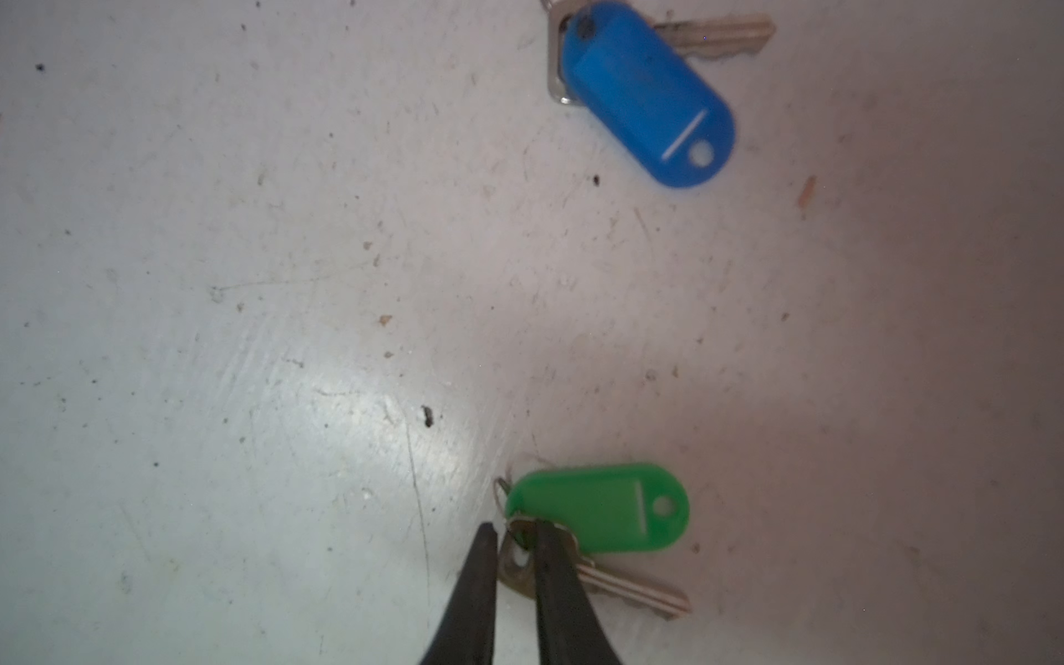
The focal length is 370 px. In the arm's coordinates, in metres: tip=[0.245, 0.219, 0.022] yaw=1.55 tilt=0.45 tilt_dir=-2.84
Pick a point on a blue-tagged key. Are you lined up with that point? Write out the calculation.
Blue-tagged key: pixel (644, 97)
Where the gripper would land: (510, 527)
Gap right in the picture ≈ 0.033 m
Gap up in the picture ≈ 0.103 m
Picture right, in the arm's axes = (cos(yaw), sin(yaw)) = (cos(1.55), sin(1.55)) = (0.021, 1.000)
Picture up, in the arm's axes = (-sin(yaw), cos(yaw)) = (-1.000, 0.021)
Move = gap right * picture right + gap up * picture up = 0.033 * (0.021, 1.000) + 0.103 * (-1.000, 0.021) = (-0.102, 0.035) m
Target = tip + move = (0.245, 0.219) + (-0.102, 0.035) = (0.143, 0.254) m
Length of the move = sqrt((-0.102)^2 + 0.035^2) = 0.108 m
Lined up (within 0.02 m)? 0.108 >= 0.02, so no
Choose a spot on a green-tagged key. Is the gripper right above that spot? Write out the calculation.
Green-tagged key: pixel (599, 506)
Where the gripper would land: (510, 527)
Gap right in the picture ≈ 0.024 m
Gap up in the picture ≈ 0.007 m
Picture right, in the arm's axes = (cos(yaw), sin(yaw)) = (cos(1.55), sin(1.55)) = (0.021, 1.000)
Picture up, in the arm's axes = (-sin(yaw), cos(yaw)) = (-1.000, 0.021)
Move = gap right * picture right + gap up * picture up = 0.024 * (0.021, 1.000) + 0.007 * (-1.000, 0.021) = (-0.006, 0.024) m
Target = tip + move = (0.245, 0.219) + (-0.006, 0.024) = (0.239, 0.243) m
Length of the move = sqrt((-0.006)^2 + 0.024^2) = 0.025 m
Lined up (within 0.02 m)? 0.025 >= 0.02, so no
